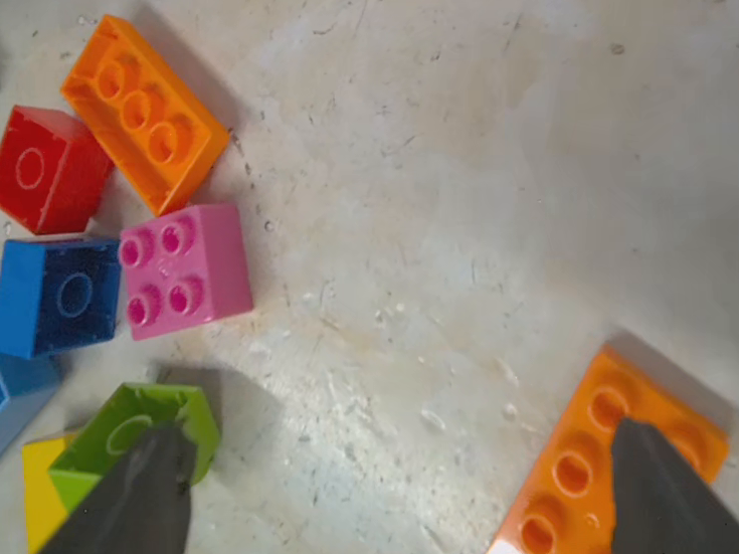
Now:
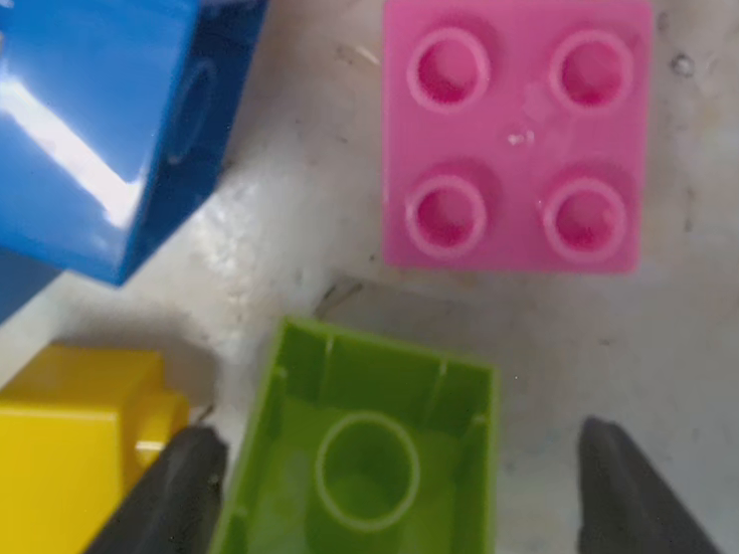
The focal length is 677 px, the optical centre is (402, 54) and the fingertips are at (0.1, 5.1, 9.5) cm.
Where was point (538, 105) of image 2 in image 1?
[161, 256]
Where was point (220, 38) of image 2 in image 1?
[88, 263]
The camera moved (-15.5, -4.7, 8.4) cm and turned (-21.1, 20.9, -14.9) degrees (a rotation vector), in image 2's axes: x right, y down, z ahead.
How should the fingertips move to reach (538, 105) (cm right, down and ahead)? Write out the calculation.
In image 1: (161, 256)
Lens distortion: small
With the camera's turn undone = (161, 256) rotated by (21.1, -20.9, 14.9) degrees = (-186, -102)
Parallax in x = -186 - 538 = -724 px
Pixels from centre = -186 - 402 = -588 px
Depth = (focal length * move right - pixels from centre * move ahead) / parallax = (677 * (-15.5) - (-588) * 8.4) / (-724) = (-10493.5 - (-4939.2)) / (-724) = -5554.3 / (-724) = 7.7 cm
Right of the camera = (x - centre x) * depth / focal length = (538 - 402) * 7.7 / 677 = 1.5 cm
Down from the camera = (y - centre y) * depth / focal length = (105 - 54) * 7.7 / 677 = 0.6 cm
Offset = (right, down, depth) - fingertips = (1.5, 0.6, 7.7) - (0.1, 5.1, 9.5) = (1.4, -4.5, -1.8) cm
Between the fingers? no
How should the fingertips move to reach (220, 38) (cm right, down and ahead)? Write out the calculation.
In image 1: (88, 263)
Lens distortion: small
With the camera's turn undone = (88, 263) rotated by (21.1, -20.9, 14.9) degrees = (-302, -119)
Parallax in x = -302 - 220 = -522 px
Pixels from centre = -302 - 402 = -704 px
Depth = (focal length * move right - pixels from centre * move ahead) / parallax = (677 * (-15.5) - (-704) * 8.4) / (-522) = (-10493.5 - (-5913.6)) / (-522) = -4579.9 / (-522) = 8.8 cm
Right of the camera = (x - centre x) * depth / focal length = (220 - 402) * 8.8 / 677 = -2.4 cm
Down from the camera = (y - centre y) * depth / focal length = (38 - 54) * 8.8 / 677 = -0.2 cm
Offset = (right, down, depth) - fingertips = (-2.4, -0.2, 8.8) - (0.1, 5.1, 9.5) = (-2.5, -5.3, -0.7) cm
Between the fingers? no
